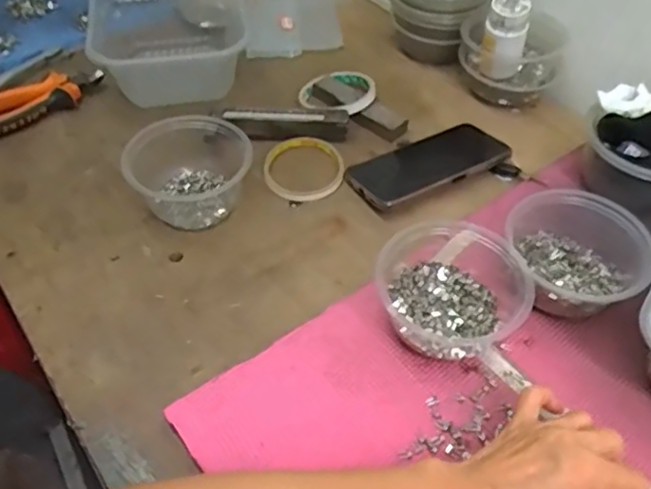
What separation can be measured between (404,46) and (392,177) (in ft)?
0.555

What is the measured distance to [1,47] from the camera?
0.724m

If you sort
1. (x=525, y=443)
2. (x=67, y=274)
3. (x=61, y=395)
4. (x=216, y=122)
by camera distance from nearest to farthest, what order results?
(x=525, y=443) < (x=61, y=395) < (x=67, y=274) < (x=216, y=122)

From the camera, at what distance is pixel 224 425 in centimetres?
44.9

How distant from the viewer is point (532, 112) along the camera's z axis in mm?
706

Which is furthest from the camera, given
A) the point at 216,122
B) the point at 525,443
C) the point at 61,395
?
the point at 216,122

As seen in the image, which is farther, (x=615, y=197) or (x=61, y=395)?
(x=615, y=197)

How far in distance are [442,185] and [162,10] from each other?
426mm

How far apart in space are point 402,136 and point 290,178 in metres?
0.135

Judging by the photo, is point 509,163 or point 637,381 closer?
point 637,381

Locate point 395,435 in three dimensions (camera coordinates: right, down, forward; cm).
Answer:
(5.1, 13.8, 45.1)

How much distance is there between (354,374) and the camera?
0.482 meters

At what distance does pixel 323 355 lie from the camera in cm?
49.1

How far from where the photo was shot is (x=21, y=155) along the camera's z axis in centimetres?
62.9

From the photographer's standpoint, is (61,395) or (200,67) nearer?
(61,395)

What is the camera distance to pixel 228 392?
1.537 ft

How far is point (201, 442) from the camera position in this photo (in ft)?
1.447

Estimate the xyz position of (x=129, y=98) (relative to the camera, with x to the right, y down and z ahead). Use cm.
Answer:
(-21.2, -15.8, 67.4)

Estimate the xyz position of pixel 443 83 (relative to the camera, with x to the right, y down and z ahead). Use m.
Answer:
(0.138, -0.190, 0.732)

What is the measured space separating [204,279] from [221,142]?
160 mm

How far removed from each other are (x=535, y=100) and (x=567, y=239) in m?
0.225

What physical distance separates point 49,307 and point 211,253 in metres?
0.143

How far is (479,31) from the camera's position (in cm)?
68.5
